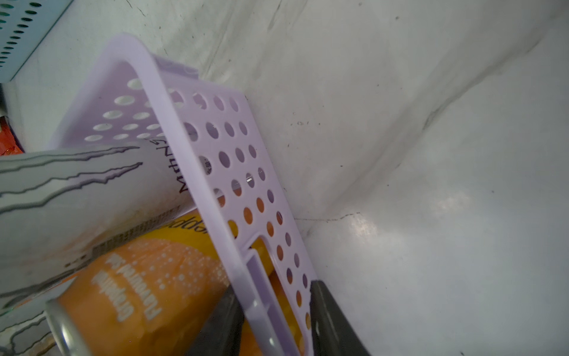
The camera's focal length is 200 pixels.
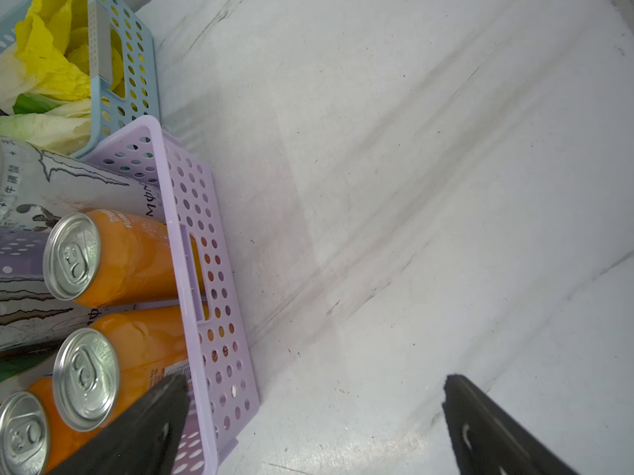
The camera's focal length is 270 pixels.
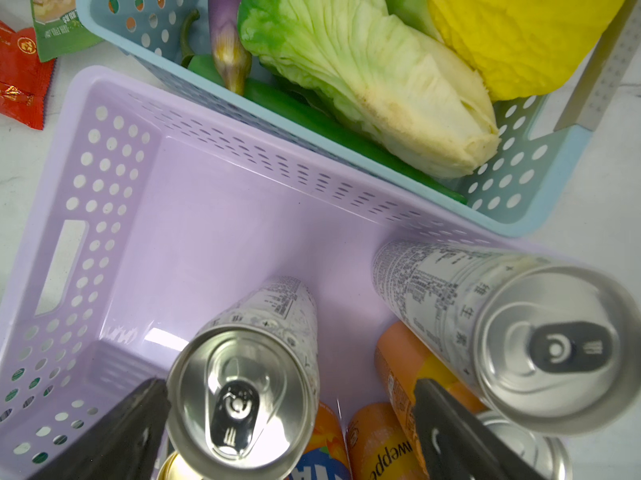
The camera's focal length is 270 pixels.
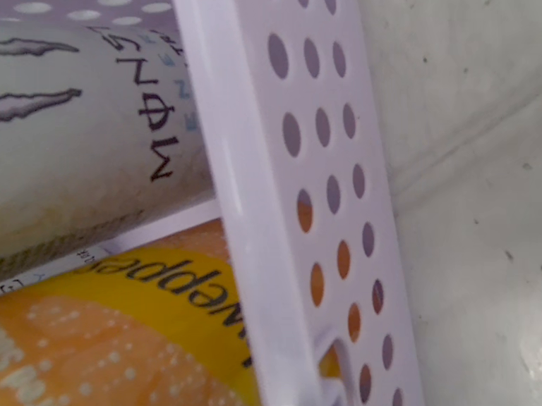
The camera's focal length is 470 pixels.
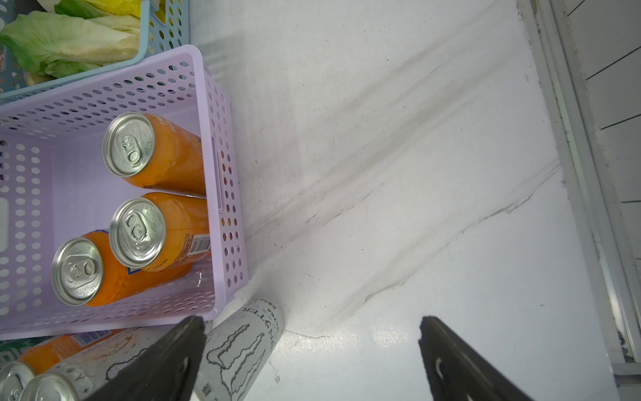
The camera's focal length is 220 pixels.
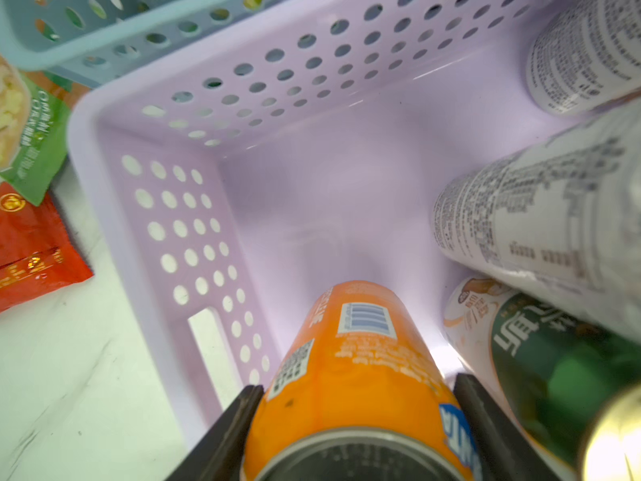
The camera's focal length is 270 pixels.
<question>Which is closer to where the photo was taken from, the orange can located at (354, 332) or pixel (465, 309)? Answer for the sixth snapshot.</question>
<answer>The orange can located at (354, 332).</answer>
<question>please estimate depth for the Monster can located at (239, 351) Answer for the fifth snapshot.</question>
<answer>179 millimeters.</answer>
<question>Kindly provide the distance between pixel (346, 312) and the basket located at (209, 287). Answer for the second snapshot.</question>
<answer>116 millimeters.</answer>
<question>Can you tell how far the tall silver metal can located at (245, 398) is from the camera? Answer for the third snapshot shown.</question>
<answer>92 millimeters.</answer>
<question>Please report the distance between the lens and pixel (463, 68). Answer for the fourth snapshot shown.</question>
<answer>121 millimeters.</answer>
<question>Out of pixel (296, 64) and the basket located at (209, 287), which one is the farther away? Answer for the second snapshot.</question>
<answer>Pixel (296, 64).</answer>
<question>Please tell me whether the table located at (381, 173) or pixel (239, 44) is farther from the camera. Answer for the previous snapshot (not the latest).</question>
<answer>Pixel (239, 44).</answer>
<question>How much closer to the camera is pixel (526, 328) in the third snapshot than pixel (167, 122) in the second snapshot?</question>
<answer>221 millimeters.</answer>
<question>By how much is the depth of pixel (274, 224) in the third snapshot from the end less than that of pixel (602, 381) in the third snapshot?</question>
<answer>27 millimeters.</answer>
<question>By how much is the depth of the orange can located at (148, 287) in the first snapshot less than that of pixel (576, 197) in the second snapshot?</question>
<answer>125 millimeters.</answer>
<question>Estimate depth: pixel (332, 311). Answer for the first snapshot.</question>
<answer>74 millimeters.</answer>
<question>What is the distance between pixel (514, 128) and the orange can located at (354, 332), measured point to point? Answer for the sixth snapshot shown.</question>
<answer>161 millimeters.</answer>
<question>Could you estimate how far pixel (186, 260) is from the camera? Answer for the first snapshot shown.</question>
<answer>80 millimeters.</answer>
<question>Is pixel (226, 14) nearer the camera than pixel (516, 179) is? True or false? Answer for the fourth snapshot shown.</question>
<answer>True.</answer>
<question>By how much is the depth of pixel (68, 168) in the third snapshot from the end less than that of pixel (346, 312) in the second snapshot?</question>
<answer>121 millimeters.</answer>
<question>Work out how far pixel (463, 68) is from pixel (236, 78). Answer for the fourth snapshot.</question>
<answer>78 millimeters.</answer>
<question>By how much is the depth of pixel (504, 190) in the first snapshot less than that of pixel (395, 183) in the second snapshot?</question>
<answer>131 millimeters.</answer>
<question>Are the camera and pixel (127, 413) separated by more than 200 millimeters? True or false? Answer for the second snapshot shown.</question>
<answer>False.</answer>
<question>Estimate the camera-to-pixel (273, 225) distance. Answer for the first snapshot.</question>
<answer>121 millimeters.</answer>
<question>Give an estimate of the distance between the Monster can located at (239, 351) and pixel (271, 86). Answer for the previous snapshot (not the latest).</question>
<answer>280 millimeters.</answer>
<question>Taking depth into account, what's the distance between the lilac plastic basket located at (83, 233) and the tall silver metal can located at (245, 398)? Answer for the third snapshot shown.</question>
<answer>185 millimeters.</answer>
